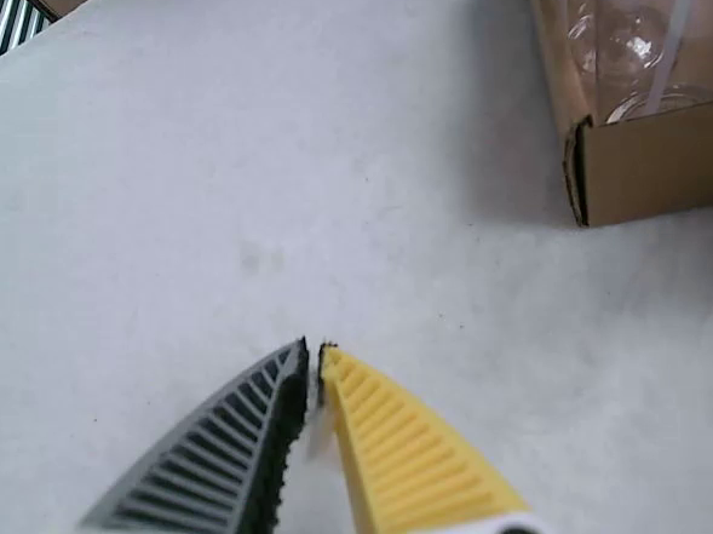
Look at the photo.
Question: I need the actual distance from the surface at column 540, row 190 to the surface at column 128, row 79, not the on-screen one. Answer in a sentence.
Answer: The straight-line distance between the surface at column 540, row 190 and the surface at column 128, row 79 is 27.0 cm.

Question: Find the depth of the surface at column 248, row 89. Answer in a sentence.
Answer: Relative to the camera, the surface at column 248, row 89 sits at a depth of 28.6 cm.

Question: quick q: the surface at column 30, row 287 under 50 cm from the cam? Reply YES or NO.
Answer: YES.

